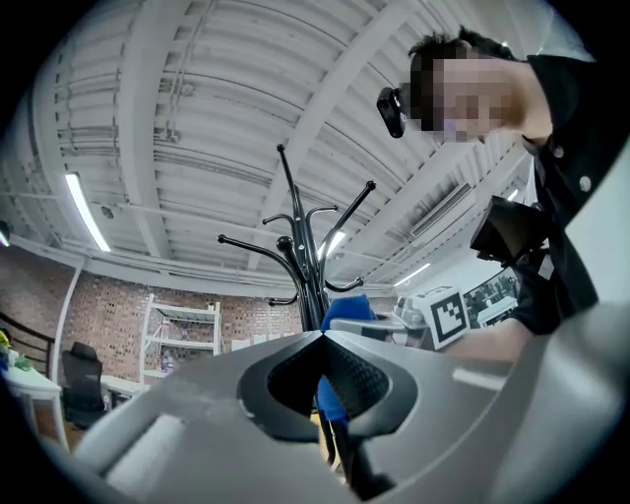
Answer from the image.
Query: What's the depth of pixel x=267, y=188 in this frame?
(1) 75 centimetres (2) 161 centimetres
Result: 2
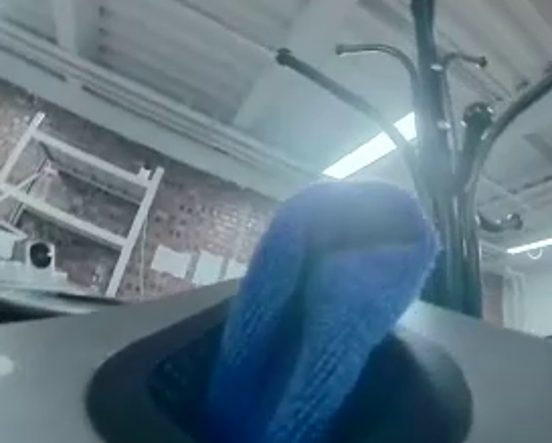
Query: What's the depth of pixel x=67, y=255 in this frame?
(1) 431 centimetres (2) 216 centimetres (3) 859 centimetres
Result: 2
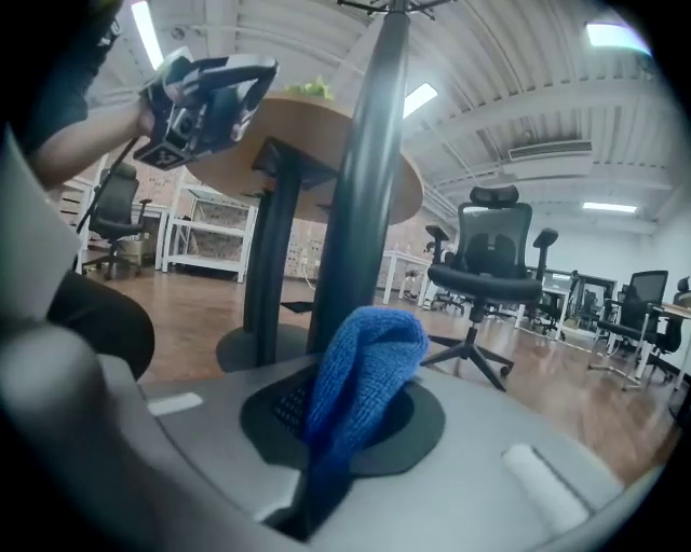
Query: What's the depth of pixel x=287, y=162 in this frame?
(1) 18 centimetres (2) 40 centimetres (3) 27 centimetres
Result: 2
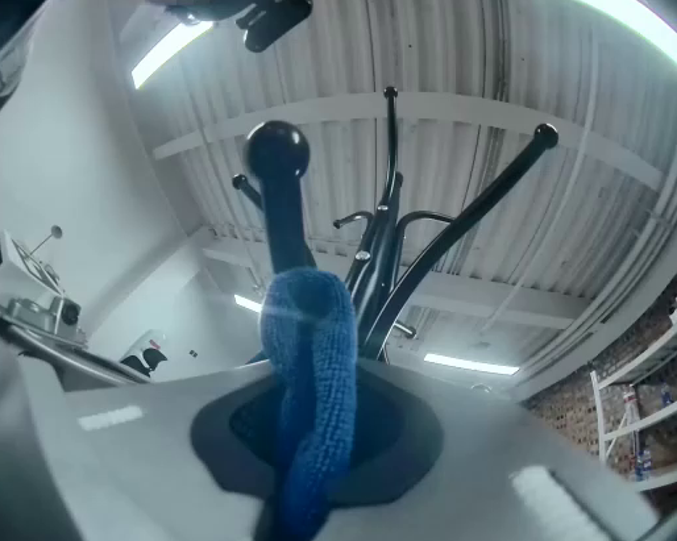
Query: What's the depth of pixel x=240, y=208 in this frame?
(1) 762 centimetres (2) 1432 centimetres (3) 216 centimetres (4) 406 centimetres
Result: 3
